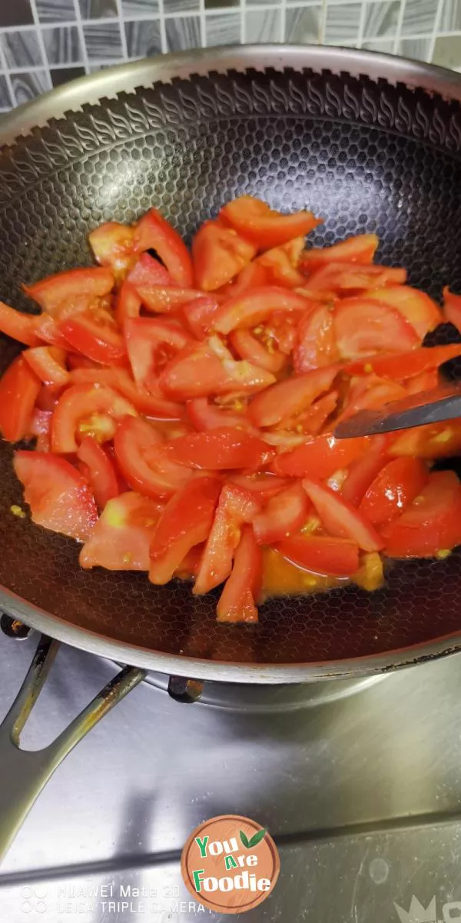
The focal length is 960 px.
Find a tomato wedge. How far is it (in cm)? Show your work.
Pixel: (224, 536)
Endpoints: (198, 594), (243, 489)
Apparent size = sqrt((243 - 198)**2 + (594 - 489)**2) = 114 px
Actual size ~ 6.0 cm
Distance = focal length * actual size / apparent size = 960 * 6.0 / 114 = 50.5 cm
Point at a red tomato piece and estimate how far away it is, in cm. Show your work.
Pixel: (183, 526)
Endpoints: (152, 582), (210, 477)
Apparent size = sqrt((210 - 152)**2 + (582 - 477)**2) = 120 px
Actual size ~ 6.2 cm
Distance = focal length * actual size / apparent size = 960 * 6.2 / 120 = 49.6 cm
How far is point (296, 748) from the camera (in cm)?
50.4
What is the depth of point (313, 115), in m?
0.618
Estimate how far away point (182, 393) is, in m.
0.557
